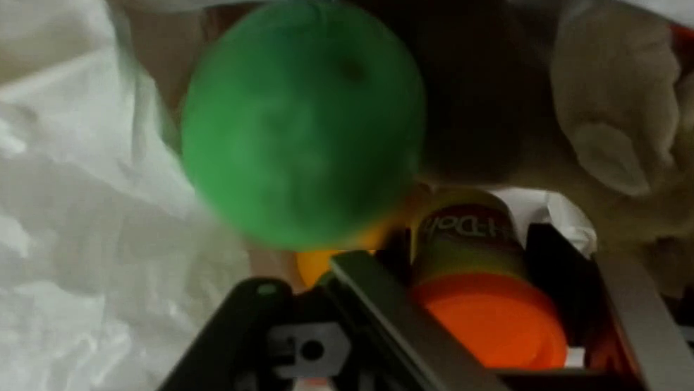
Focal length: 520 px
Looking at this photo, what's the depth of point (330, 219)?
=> about 6.2in
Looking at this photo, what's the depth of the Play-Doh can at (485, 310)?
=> about 4.6in
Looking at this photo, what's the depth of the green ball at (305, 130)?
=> about 5.8in
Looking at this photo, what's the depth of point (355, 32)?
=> about 6.2in
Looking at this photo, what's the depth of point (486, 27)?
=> about 7.3in
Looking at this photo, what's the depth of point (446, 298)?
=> about 4.7in
